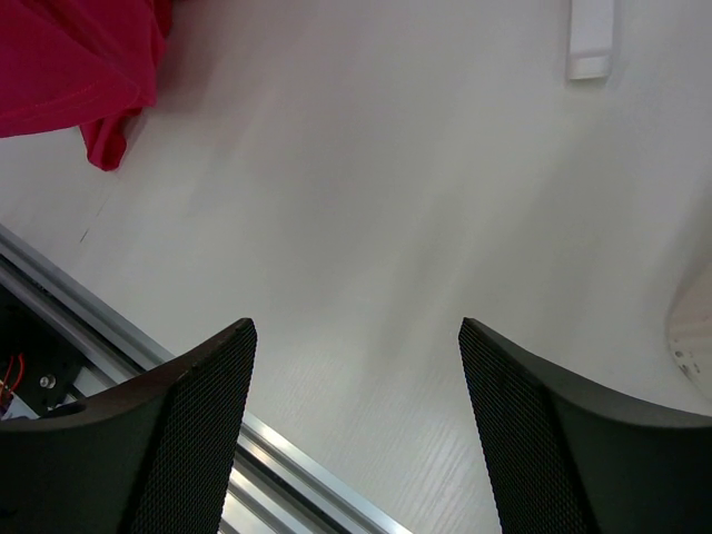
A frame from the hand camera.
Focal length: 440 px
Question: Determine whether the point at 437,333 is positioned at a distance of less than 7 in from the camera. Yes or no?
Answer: No.

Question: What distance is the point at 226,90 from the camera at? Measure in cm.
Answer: Roughly 43.4 cm.

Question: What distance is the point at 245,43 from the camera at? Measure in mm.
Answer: Roughly 438 mm.

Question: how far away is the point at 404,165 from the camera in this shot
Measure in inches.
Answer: Roughly 14.4 in.

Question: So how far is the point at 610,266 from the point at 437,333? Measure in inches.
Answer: Roughly 5.2 in.

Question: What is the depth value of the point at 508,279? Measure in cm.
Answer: Roughly 32.4 cm.

